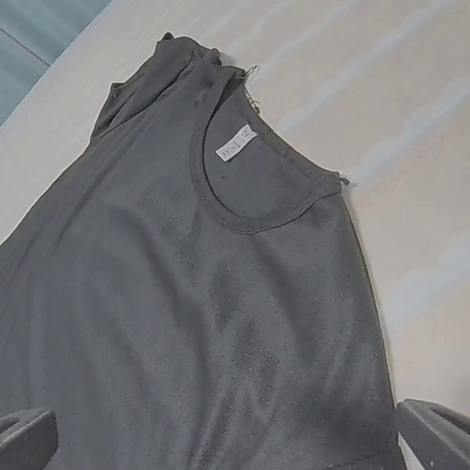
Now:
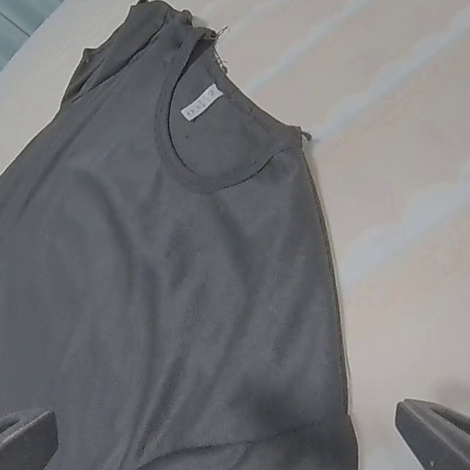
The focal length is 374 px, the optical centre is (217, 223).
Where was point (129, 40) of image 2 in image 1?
[157, 76]
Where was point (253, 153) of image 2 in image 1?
[293, 197]
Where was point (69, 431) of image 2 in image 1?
[120, 462]
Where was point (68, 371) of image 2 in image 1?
[116, 405]
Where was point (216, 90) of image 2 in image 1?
[250, 131]
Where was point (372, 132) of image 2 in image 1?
[408, 178]
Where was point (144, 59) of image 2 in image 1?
[175, 96]
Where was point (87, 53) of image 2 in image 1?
[115, 88]
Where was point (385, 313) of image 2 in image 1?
[427, 351]
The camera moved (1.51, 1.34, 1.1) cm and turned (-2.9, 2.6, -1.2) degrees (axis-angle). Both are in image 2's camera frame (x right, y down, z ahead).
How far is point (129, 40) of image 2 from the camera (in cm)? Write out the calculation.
Match in image 1: (157, 76)
Lens distortion: too large to triangulate
Depth ≈ 38.9 cm
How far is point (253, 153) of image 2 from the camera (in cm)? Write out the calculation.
Match in image 1: (293, 197)
Lens distortion: small
Corrected for the turn = (293, 197) rotated by (2.9, -2.6, 1.2) degrees = (277, 180)
Disparity in y = 180 - 153 = 27 px
Pixels from centre = 180 - 223 = -43 px
Depth = (focal length * move down - pixels from centre * move ahead) / disparity = (374 * 1.34 - (-43) * 1.1) / 27 = (501.16 - (-47.3)) / 27 = 548.46 / 27 = 20.3 cm
